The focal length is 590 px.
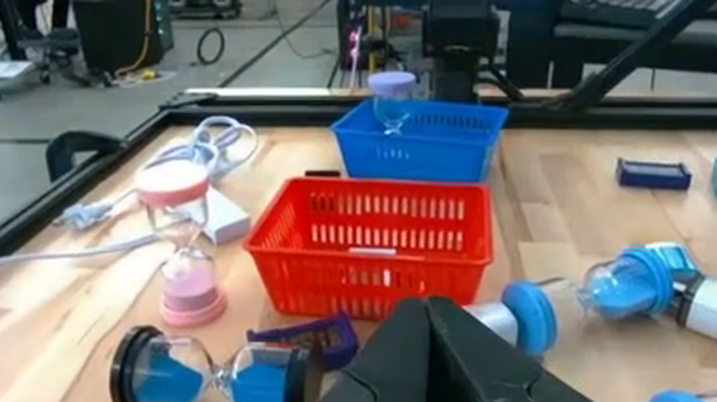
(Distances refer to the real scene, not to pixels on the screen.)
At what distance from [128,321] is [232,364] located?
0.387ft

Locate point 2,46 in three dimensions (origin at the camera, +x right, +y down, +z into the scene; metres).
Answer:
(-2.679, -1.162, 4.493)

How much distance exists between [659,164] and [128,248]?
1.629 feet

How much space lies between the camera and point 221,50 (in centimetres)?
488.6

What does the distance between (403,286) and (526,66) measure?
778mm

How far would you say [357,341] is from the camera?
13.64 inches

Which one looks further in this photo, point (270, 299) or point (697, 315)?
point (270, 299)

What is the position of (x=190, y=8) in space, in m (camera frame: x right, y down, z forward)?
(-1.572, -1.801, 5.582)

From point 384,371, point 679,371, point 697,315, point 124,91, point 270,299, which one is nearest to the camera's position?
point 384,371

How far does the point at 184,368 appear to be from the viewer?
0.309 m

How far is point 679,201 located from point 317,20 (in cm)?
553.8

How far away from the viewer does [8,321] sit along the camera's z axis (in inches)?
15.67

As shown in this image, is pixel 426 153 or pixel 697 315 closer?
pixel 697 315

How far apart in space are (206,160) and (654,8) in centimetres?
74.4

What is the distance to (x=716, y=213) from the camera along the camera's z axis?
0.502m

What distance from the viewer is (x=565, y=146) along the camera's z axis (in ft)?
2.159

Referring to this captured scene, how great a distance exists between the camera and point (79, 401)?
32.8 centimetres

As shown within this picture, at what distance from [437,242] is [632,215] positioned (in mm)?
186

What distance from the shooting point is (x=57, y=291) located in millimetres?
428

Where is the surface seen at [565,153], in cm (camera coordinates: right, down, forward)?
(22.4, -5.1, 63.6)

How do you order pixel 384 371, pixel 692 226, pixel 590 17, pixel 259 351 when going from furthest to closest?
1. pixel 590 17
2. pixel 692 226
3. pixel 259 351
4. pixel 384 371

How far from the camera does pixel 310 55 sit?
469.5 centimetres

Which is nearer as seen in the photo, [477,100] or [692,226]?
[692,226]
